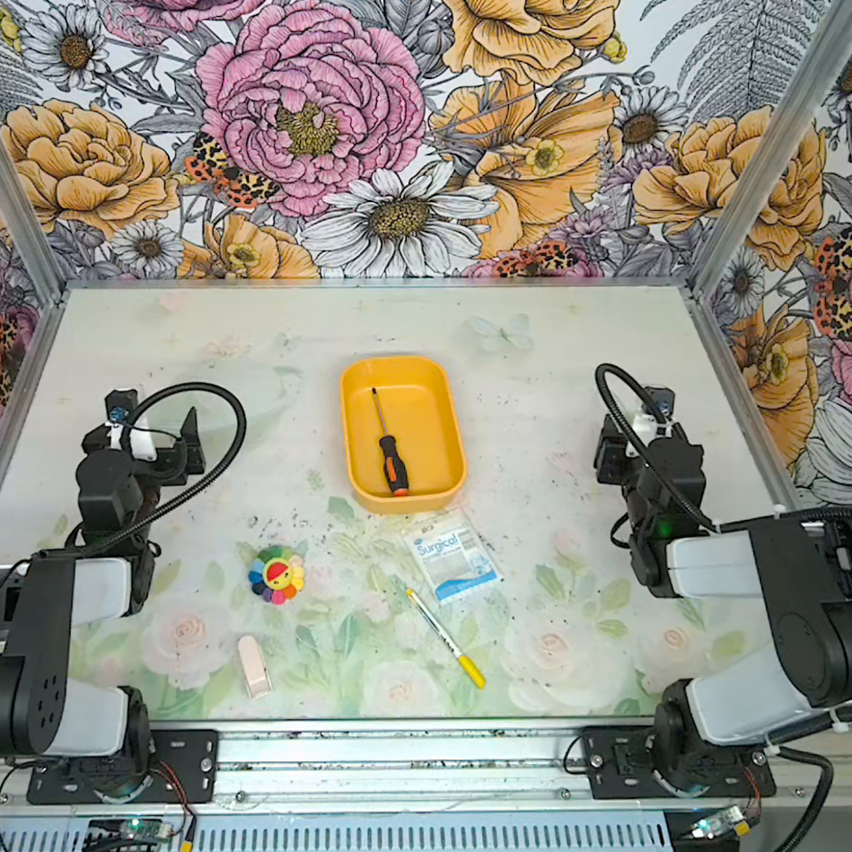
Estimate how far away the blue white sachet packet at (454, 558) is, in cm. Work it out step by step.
Endpoints: (437, 524), (472, 593)
True size ≈ 9.8 cm
Apparent size = √((472 − 437)² + (593 − 524)²) = 77 px
Focal length ≈ 680 px
Depth = focal length × true size ÷ apparent size = 680 × 9.8 ÷ 77 = 86.5 cm
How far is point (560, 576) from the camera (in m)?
0.896
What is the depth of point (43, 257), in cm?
119.6
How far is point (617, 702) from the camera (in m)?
0.801
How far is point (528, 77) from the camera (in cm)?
98.2
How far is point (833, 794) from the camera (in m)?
0.681
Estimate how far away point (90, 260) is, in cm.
124.4
